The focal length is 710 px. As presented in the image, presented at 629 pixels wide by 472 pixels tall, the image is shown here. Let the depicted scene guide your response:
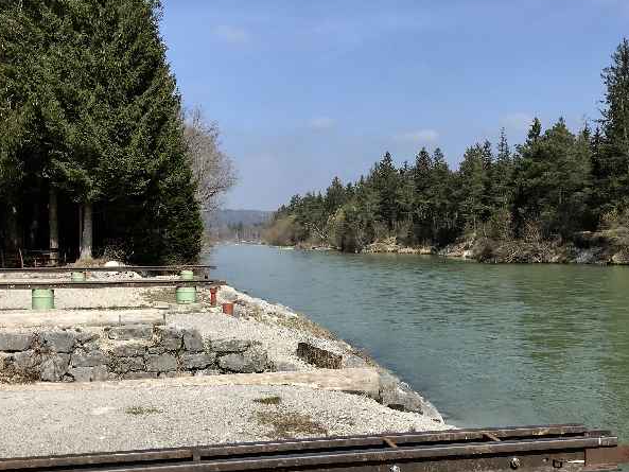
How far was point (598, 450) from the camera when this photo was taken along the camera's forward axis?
149 inches

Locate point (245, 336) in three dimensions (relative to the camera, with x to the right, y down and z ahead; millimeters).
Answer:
(-1226, 1818, 12896)

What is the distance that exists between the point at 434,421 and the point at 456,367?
6.89 metres

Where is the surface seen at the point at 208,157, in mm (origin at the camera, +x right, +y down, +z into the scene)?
(-6676, -4952, 46211)

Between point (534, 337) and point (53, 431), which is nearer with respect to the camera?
point (53, 431)

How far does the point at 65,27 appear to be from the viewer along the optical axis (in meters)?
27.8

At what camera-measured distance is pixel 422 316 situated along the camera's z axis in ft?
82.7

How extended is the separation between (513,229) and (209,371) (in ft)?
214

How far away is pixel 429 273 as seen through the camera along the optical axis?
50.6 metres

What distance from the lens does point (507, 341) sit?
19.2 m

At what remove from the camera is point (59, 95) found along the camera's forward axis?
27.3 meters

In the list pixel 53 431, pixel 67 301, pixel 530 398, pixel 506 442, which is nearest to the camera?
pixel 506 442

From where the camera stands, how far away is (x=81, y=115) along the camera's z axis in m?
26.9

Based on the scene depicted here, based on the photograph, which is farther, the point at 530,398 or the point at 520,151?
the point at 520,151

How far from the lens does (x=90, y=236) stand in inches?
1110

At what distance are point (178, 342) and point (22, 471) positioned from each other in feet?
27.1

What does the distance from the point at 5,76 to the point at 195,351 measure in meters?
18.0

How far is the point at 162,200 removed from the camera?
31218 millimetres

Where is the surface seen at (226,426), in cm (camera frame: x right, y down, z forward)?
(-93, 203, 760)

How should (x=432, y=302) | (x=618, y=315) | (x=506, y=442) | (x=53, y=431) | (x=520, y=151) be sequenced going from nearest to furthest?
(x=506, y=442)
(x=53, y=431)
(x=618, y=315)
(x=432, y=302)
(x=520, y=151)

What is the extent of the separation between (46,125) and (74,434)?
22.3 m

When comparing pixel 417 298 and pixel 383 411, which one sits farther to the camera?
pixel 417 298

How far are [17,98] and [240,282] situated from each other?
1970cm
